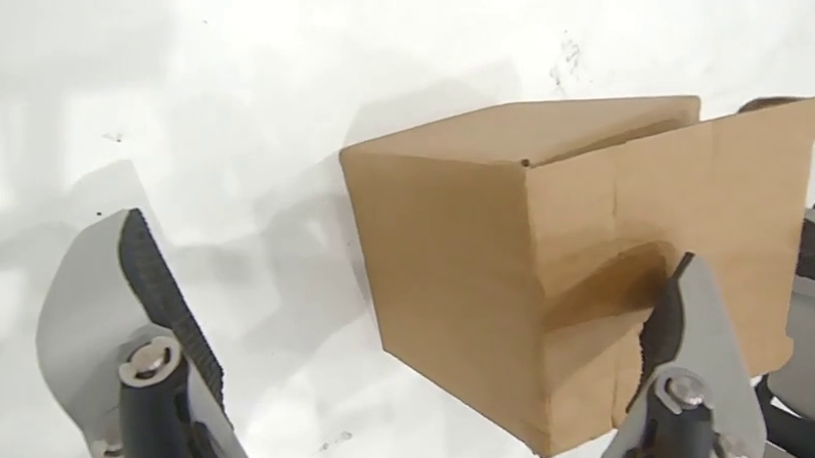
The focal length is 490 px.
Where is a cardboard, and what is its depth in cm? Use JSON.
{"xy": [522, 237], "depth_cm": 10.5}
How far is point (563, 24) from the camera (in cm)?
21.7
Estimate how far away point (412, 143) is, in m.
0.149
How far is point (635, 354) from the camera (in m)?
0.128
